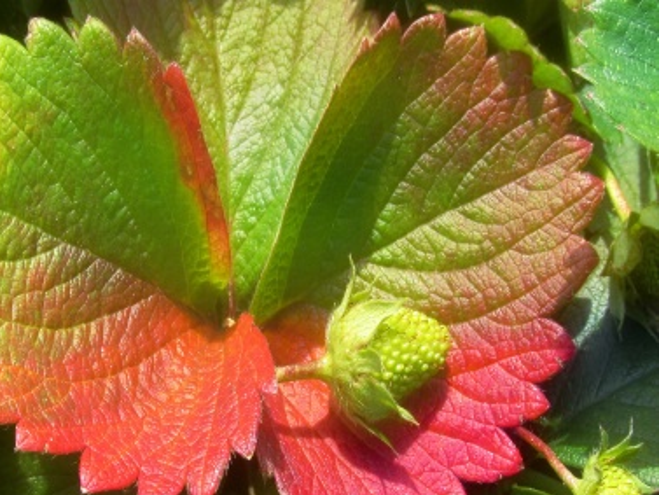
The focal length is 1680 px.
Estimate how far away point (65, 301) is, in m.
0.245
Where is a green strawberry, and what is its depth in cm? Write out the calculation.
Pixel: (380, 357)
Opposite edges: (343, 411), (413, 310)
Apparent span = √((413 − 343)² + (411 − 310)²) = 123 px
Actual span ≈ 1.8 cm
Depth = focal length × actual span / apparent span = 1680 × 1.8 / 123 = 24.6 cm
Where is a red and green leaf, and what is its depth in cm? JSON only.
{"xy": [443, 259], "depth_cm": 25.7}
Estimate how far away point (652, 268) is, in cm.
26.5
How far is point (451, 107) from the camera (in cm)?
25.4
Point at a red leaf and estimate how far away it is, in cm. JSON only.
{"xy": [126, 392], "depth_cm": 24.5}
